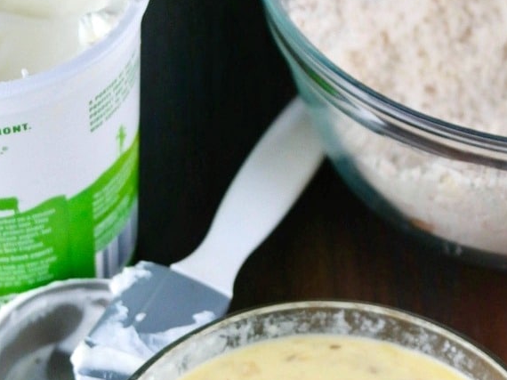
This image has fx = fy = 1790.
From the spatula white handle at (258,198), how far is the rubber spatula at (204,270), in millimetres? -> About 53 millimetres.
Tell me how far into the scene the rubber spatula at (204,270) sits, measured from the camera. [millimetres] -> About 858 millimetres.
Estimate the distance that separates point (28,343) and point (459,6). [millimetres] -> About 264 millimetres.
